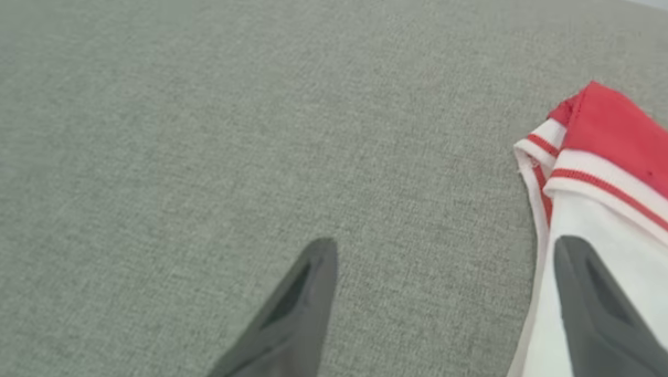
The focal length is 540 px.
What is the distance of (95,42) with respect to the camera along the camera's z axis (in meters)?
0.284

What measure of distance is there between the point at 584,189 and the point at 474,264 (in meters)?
0.048

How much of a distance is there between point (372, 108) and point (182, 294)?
109 mm

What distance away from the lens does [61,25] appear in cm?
29.9

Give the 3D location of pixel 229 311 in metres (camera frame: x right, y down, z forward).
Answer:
(-0.032, 0.038, 0.171)

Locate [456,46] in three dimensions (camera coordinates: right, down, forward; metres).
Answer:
(0.063, -0.072, 0.272)

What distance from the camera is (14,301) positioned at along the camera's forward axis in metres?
0.180

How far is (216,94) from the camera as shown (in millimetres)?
245

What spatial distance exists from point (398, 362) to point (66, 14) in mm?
256

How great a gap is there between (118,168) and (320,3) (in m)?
0.151

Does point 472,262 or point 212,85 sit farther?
point 212,85

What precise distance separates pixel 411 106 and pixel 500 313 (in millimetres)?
106

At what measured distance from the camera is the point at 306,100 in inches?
9.43

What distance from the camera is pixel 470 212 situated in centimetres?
19.0

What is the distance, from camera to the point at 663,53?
28.7 centimetres

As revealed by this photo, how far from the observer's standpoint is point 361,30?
285 mm

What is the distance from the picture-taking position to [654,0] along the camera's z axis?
502 millimetres

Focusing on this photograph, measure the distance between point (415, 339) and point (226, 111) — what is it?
0.421ft

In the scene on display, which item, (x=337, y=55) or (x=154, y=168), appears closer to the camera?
(x=154, y=168)

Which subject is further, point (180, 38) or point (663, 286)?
point (180, 38)

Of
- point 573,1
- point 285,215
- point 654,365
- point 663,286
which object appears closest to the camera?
point 654,365

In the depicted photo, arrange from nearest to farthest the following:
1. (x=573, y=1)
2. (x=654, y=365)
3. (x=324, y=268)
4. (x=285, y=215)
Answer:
1. (x=654, y=365)
2. (x=324, y=268)
3. (x=285, y=215)
4. (x=573, y=1)

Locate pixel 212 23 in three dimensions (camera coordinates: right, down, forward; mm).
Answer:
(-59, -82, 293)
